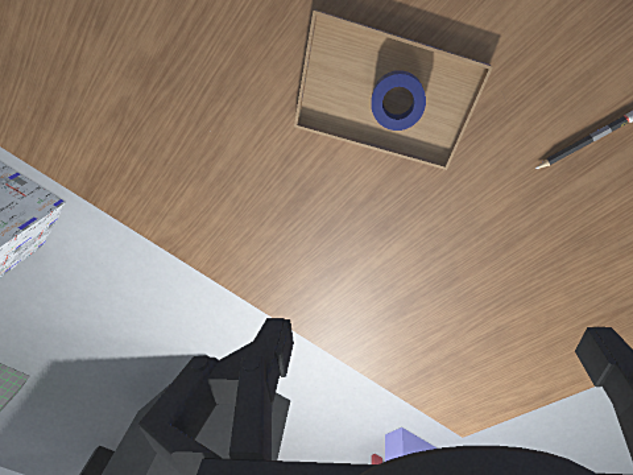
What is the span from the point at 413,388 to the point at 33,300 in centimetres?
205.0

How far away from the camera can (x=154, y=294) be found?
1809mm

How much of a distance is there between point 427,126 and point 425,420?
7.301 feet

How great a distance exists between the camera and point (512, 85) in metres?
0.340

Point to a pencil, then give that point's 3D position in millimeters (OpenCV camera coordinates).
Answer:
[591,137], at (290, -105, 346)

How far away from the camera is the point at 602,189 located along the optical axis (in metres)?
0.383

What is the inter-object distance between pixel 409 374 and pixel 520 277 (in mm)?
273

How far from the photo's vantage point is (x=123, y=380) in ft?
7.554

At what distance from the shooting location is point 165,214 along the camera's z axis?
1.653ft

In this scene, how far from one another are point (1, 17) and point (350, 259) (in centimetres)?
44.8

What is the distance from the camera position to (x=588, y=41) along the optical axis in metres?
0.308

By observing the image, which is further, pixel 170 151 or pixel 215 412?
pixel 215 412

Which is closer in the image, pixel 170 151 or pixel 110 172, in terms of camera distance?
pixel 170 151

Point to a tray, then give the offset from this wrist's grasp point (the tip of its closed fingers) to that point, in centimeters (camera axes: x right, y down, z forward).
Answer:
(354, 77), offset (-0.1, -19.5, 24.2)

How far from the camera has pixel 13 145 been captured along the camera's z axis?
0.479m

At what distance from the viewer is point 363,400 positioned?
2.096 metres

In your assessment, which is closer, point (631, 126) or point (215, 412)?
point (631, 126)

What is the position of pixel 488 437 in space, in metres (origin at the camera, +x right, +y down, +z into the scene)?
(1.096, 1.269, 2.155)

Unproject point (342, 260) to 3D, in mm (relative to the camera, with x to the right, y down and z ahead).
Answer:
(39, 33, 503)
